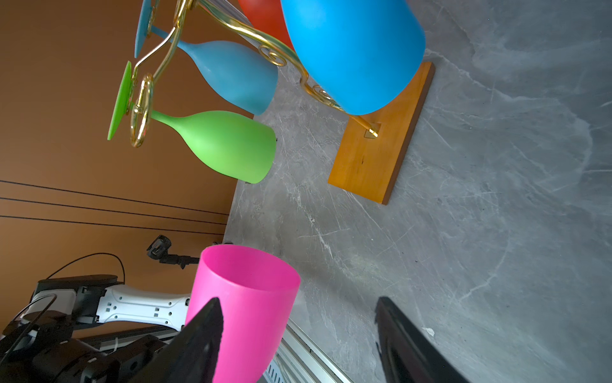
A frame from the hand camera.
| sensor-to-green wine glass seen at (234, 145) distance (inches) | 10.3 |
